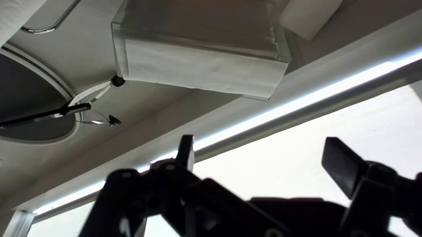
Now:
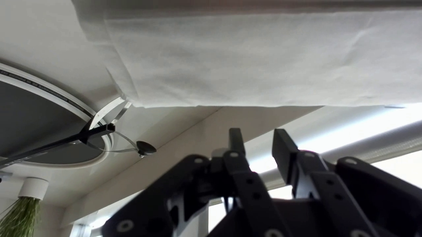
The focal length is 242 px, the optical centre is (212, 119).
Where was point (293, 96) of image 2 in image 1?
[198, 83]
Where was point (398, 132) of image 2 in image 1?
[269, 124]
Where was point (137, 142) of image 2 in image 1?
[109, 115]
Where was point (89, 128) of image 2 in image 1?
[69, 105]
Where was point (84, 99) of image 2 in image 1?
[69, 83]
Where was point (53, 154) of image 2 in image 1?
[25, 128]
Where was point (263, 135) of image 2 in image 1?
[196, 121]
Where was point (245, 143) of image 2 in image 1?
[184, 126]
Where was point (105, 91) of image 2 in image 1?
[87, 79]
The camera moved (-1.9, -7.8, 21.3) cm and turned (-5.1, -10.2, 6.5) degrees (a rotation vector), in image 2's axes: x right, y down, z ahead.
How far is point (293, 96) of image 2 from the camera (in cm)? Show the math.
In image 1: (198, 83)
Lens distortion: small
With the camera's turn undone = (198, 83) rotated by (5.1, 10.2, -6.5) degrees = (236, 60)
Disparity in x = 236 - 293 = -57 px
Pixels from centre = 236 - 212 = 24 px
Depth = (focal length · move right - pixels from centre · move ahead) / disparity = (242 · (-1.9) - 24 · 21.3) / (-57) = (-459.8 - 511.2) / (-57) = -971 / (-57) = 17.0 cm
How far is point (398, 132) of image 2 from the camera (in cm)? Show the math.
In image 1: (269, 124)
Lens distortion: small
With the camera's turn undone = (269, 124) rotated by (5.1, 10.2, -6.5) degrees = (316, 93)
Disparity in x = 316 - 398 = -82 px
Pixels from centre = 316 - 212 = 104 px
Depth = (focal length · move right - pixels from centre · move ahead) / disparity = (242 · (-1.9) - 104 · 21.3) / (-82) = (-459.8 - 2215.2) / (-82) = -2675 / (-82) = 32.6 cm
